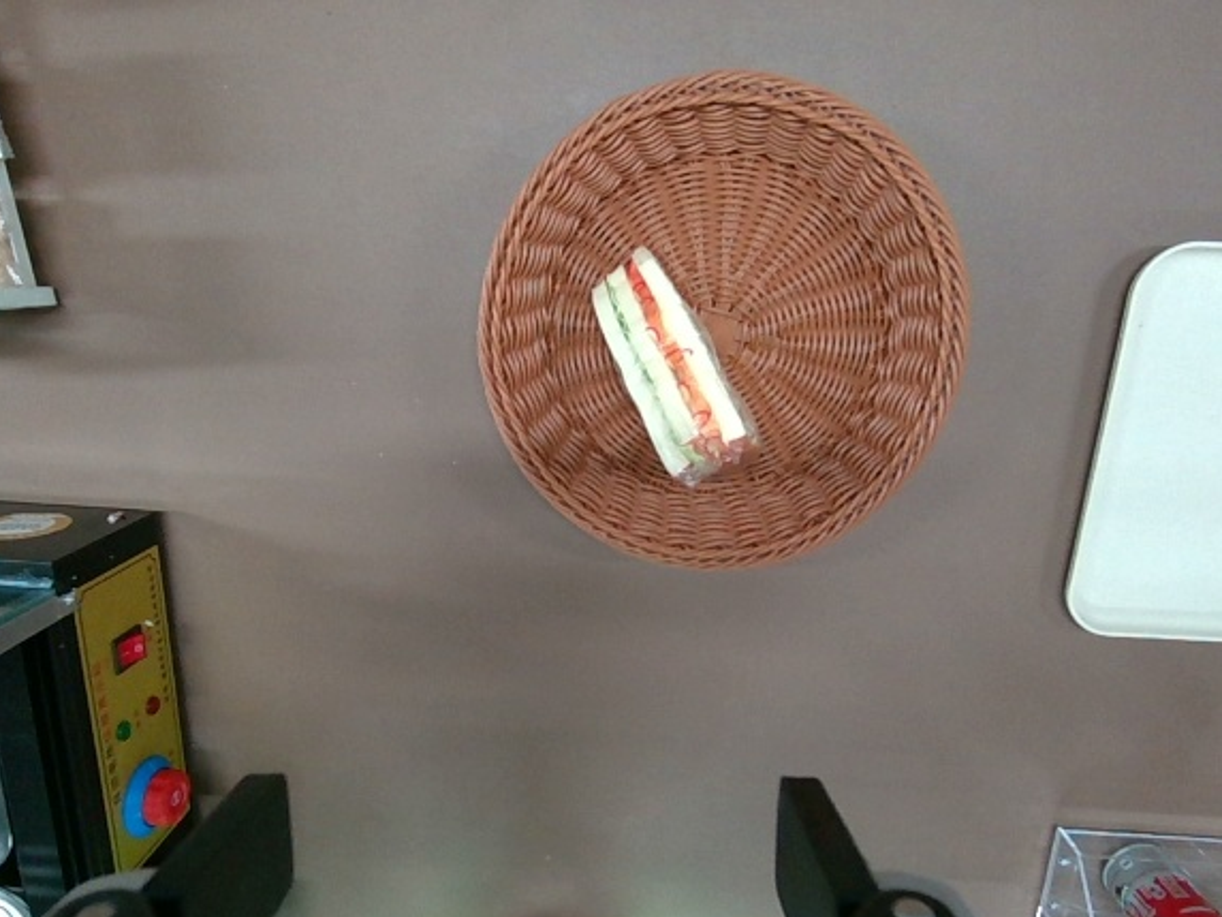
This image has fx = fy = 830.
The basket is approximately 11in in width.
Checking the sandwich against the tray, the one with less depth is the sandwich.
